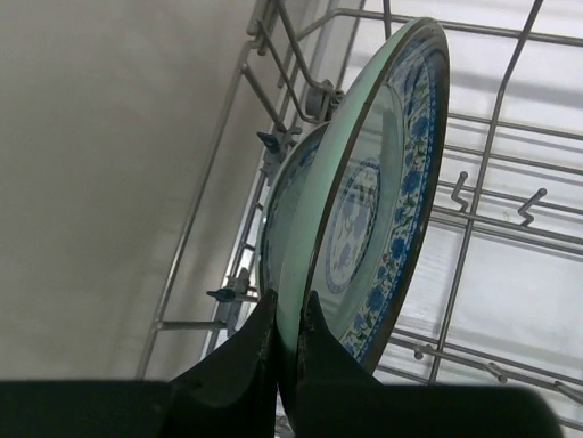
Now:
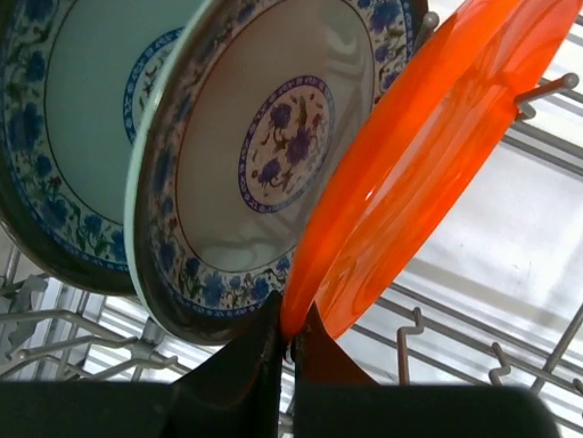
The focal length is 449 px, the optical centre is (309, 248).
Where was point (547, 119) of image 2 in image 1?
[541, 226]
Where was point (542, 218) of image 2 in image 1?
[561, 291]
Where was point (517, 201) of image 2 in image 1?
[540, 282]
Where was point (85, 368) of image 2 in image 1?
out of view
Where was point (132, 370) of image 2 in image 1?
out of view
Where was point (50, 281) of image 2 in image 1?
hidden
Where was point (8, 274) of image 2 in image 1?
hidden
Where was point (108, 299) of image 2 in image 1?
hidden
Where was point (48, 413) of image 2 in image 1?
on the gripper
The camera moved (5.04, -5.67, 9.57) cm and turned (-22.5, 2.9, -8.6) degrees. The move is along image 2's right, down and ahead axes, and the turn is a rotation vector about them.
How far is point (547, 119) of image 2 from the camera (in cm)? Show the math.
Same point in image 1: (541, 226)
Lens distortion: small
Without the rotation = (541, 226) rotated by (22.5, -2.9, 8.6) degrees = (546, 77)
Disparity in y = 77 − 119 = -42 px
Pixels from centre = 77 − 248 = -171 px
Depth = (focal length × move down − pixels from centre × move ahead) / disparity = (449 × (-5.67) − (-171) × 9.57) / (-42) = (-2545.83 − (-1636.47)) / (-42) = -909.36 / (-42) = 21.7 cm
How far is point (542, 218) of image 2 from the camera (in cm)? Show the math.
Same point in image 1: (561, 291)
Lens distortion: small
Without the rotation = (561, 291) rotated by (22.5, -2.9, 8.6) degrees = (542, 149)
Disparity in y = 149 − 218 = -69 px
Pixels from centre = 149 − 248 = -99 px
Depth = (focal length × move down − pixels from centre × move ahead) / disparity = (449 × (-5.67) − (-99) × 9.57) / (-69) = (-2545.83 − (-947.43)) / (-69) = -1598.4 / (-69) = 23.2 cm
